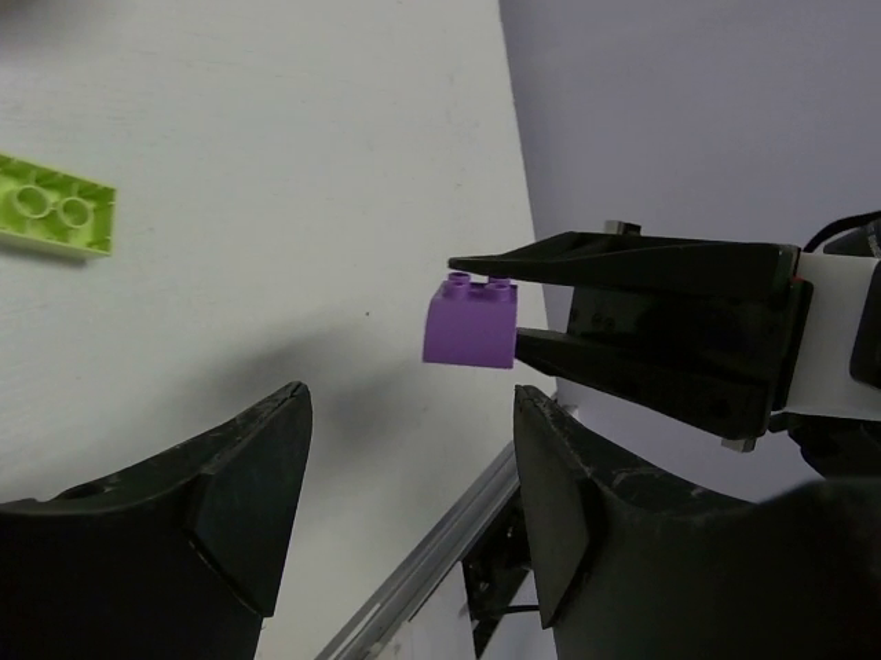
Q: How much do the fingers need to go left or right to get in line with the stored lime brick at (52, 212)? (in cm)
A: Roughly 15.2 cm to the left for the stored lime brick at (52, 212).
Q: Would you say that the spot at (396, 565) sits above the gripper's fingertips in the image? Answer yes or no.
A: No.
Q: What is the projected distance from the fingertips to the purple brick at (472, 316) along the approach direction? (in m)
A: It's 0.043 m.
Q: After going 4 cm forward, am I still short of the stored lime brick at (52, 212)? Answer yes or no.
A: Yes
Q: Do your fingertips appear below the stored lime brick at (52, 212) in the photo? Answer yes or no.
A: Yes.
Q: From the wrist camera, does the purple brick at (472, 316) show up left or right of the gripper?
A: It's right for the purple brick at (472, 316).
